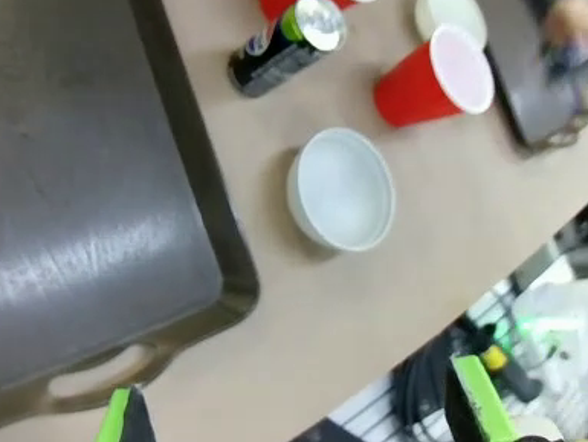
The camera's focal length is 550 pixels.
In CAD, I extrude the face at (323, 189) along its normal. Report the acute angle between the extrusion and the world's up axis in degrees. 9
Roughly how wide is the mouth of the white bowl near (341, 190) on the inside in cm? 10.2
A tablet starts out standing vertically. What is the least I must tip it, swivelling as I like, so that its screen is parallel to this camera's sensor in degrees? 52
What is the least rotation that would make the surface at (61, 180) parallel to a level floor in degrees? 1
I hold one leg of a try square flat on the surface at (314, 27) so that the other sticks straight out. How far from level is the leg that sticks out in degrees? 85
